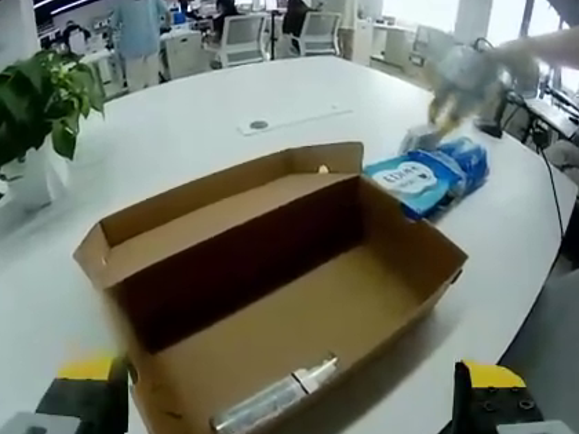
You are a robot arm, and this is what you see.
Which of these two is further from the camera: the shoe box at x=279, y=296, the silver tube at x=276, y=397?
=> The shoe box.
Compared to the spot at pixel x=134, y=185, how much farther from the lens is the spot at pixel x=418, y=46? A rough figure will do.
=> 305 centimeters.
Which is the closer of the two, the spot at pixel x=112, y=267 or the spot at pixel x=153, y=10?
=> The spot at pixel x=112, y=267.
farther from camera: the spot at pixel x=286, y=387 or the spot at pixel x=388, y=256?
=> The spot at pixel x=388, y=256.
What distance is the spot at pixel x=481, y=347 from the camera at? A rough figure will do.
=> 25 centimeters.
